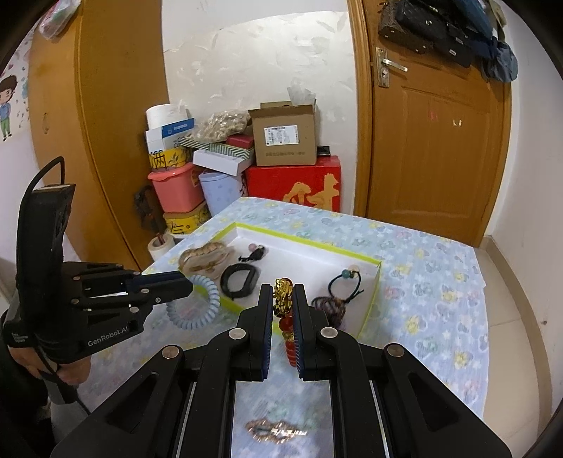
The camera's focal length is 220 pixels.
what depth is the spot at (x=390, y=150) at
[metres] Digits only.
0.819
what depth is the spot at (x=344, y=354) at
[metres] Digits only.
0.066
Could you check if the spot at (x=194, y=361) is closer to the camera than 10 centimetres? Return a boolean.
true
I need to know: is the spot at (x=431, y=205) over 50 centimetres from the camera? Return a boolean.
true
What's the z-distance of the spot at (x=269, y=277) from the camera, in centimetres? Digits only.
33.0
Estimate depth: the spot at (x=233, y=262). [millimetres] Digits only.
361
